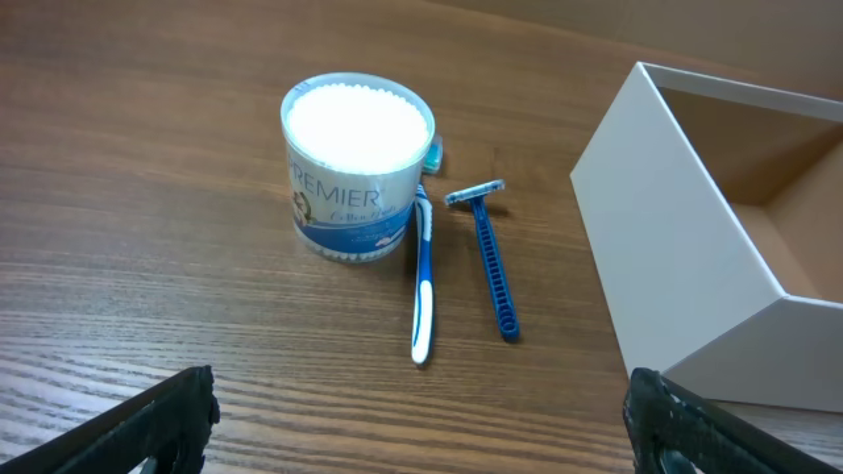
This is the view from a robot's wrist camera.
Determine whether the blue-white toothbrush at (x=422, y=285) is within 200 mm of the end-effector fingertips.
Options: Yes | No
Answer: Yes
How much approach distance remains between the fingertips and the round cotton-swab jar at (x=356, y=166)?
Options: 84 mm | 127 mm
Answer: 127 mm
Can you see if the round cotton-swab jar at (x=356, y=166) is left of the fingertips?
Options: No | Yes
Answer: Yes
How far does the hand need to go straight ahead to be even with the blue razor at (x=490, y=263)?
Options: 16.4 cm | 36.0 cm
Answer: 16.4 cm
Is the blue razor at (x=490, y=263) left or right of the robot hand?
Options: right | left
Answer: right
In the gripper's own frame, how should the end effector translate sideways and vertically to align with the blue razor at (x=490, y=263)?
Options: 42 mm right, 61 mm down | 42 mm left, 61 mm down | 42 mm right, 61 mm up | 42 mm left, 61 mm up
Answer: 42 mm right, 61 mm down
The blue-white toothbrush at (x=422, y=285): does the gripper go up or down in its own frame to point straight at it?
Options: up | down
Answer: down
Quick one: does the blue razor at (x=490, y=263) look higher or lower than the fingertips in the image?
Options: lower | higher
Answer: higher
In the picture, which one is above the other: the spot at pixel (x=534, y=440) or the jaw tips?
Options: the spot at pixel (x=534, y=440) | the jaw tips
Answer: the jaw tips
